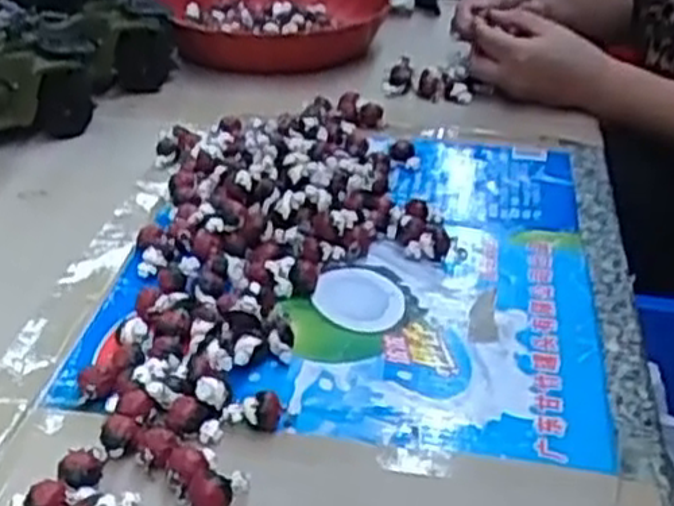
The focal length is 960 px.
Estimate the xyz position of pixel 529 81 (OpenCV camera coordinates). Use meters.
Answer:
(0.168, -0.150, 0.890)

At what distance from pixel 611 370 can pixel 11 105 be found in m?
0.526

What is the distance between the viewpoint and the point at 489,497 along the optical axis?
45.7cm

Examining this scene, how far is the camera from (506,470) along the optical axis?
46.3 cm

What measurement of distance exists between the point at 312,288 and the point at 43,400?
0.180 m

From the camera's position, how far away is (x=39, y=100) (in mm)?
787

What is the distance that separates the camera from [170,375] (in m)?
0.492

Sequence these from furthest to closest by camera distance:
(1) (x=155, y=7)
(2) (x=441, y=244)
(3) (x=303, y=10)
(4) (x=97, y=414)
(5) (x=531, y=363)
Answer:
(3) (x=303, y=10) → (1) (x=155, y=7) → (2) (x=441, y=244) → (5) (x=531, y=363) → (4) (x=97, y=414)

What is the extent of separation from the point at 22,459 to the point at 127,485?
0.057 meters

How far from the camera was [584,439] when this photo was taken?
0.495m

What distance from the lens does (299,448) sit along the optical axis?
1.540 feet

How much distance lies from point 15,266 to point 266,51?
413 mm

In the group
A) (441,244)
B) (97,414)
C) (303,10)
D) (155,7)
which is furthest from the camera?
(303,10)

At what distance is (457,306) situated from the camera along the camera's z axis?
59.5 cm

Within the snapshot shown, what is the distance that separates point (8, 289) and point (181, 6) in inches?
20.40

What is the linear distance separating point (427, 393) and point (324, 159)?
0.230 metres

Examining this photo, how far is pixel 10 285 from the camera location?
594mm

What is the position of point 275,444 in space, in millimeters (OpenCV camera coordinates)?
(-30, 95, 470)

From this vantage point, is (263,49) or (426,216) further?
(263,49)

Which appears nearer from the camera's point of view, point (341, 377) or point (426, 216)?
point (341, 377)

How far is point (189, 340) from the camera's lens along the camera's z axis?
535 millimetres

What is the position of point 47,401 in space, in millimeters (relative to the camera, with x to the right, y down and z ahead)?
(-156, 80, 502)

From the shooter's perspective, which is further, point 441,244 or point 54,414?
point 441,244
